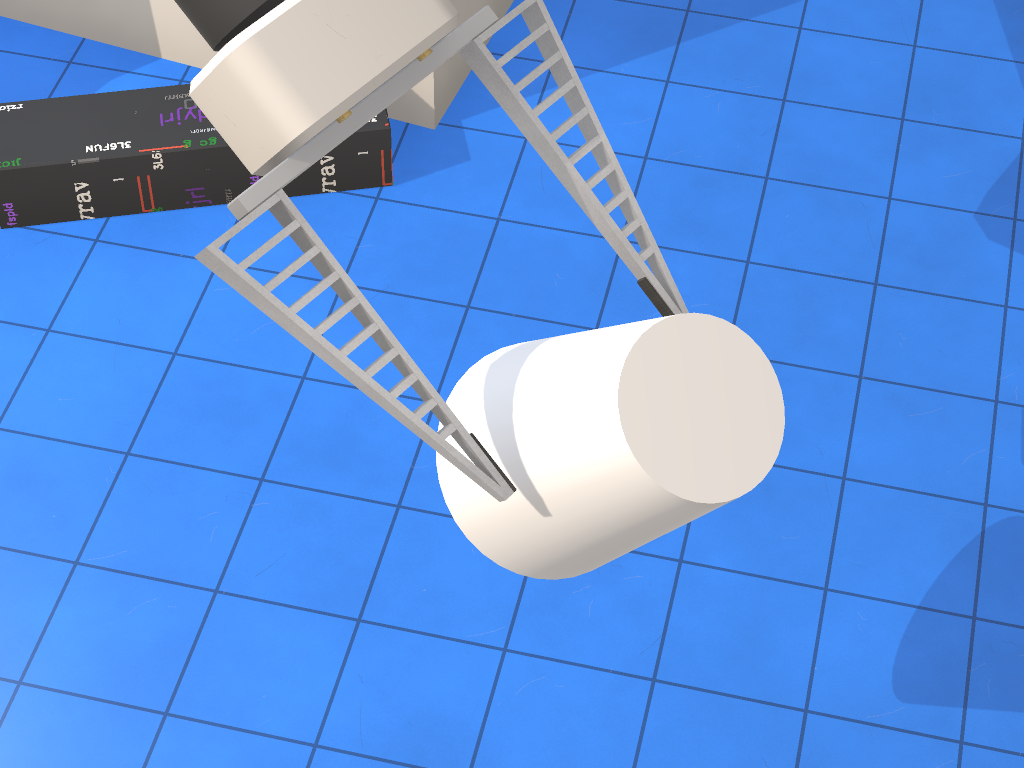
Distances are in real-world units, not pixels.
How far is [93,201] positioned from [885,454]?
1.251 feet

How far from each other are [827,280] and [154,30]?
361 mm

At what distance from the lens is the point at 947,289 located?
37.16 inches

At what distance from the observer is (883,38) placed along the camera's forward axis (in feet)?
3.50

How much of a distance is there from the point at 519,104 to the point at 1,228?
1.323ft

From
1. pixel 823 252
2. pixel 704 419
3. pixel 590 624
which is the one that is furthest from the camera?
pixel 823 252

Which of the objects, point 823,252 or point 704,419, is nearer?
point 704,419

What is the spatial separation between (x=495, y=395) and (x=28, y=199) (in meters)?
0.39

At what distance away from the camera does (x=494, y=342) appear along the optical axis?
91.8 cm

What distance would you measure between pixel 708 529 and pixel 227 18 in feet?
1.13

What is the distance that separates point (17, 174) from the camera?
0.94 meters

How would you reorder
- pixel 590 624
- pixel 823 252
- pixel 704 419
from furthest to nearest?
pixel 823 252 → pixel 590 624 → pixel 704 419

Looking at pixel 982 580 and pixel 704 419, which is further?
pixel 982 580

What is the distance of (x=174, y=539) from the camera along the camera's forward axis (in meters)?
0.84

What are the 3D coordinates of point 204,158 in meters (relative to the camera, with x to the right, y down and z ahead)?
(-0.142, -0.104, 0.951)

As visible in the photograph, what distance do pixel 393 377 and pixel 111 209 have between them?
169 millimetres

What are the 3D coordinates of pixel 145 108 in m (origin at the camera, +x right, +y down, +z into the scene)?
(-0.172, -0.129, 0.964)

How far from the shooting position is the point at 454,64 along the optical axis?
3.329ft

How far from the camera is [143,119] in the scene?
0.96 metres

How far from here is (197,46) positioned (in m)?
1.03

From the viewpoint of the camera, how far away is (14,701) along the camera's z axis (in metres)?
0.79

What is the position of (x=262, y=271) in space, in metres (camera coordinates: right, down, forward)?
(-0.115, -0.052, 0.946)

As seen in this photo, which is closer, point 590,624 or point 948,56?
point 590,624
